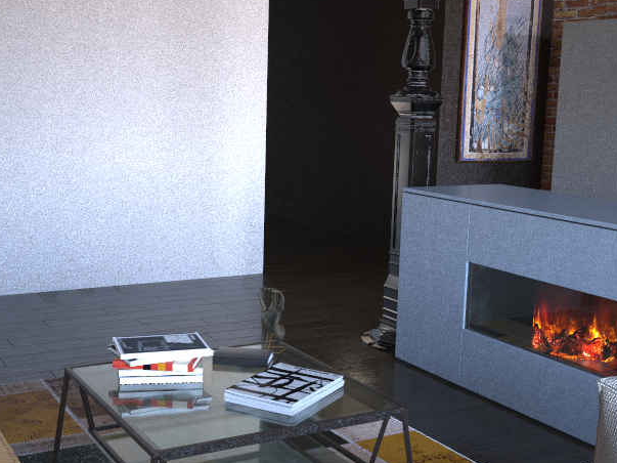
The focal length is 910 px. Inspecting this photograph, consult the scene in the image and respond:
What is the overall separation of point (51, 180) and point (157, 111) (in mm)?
809

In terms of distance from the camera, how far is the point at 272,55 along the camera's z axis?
30.4 ft

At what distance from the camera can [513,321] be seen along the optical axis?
3707mm

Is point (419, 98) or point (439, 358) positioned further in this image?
point (419, 98)

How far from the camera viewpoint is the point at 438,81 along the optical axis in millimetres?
6992

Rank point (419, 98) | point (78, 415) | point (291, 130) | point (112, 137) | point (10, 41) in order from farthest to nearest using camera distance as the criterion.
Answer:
1. point (291, 130)
2. point (112, 137)
3. point (10, 41)
4. point (419, 98)
5. point (78, 415)

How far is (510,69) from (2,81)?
154 inches

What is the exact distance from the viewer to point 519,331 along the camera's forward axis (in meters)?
3.68

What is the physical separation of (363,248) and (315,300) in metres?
2.02

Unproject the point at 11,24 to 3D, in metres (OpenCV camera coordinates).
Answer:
(-1.73, -1.21, 5.31)

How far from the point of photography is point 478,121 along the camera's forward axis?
713 centimetres

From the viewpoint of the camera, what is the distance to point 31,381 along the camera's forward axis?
389cm

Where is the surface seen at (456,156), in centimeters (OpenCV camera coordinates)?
(116, -59, 711)

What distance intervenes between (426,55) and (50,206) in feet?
8.32

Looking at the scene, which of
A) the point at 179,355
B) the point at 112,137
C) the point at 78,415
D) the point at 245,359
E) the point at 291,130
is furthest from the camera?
the point at 291,130

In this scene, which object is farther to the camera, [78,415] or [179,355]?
[78,415]

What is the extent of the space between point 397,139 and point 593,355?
5.44ft

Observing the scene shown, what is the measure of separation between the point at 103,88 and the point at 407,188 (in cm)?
233

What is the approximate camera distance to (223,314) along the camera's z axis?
17.0 ft

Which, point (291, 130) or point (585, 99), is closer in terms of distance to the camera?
point (585, 99)

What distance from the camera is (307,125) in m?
8.73

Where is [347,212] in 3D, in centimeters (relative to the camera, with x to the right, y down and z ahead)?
(35, -17, 820)

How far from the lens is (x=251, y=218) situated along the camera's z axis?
630 centimetres
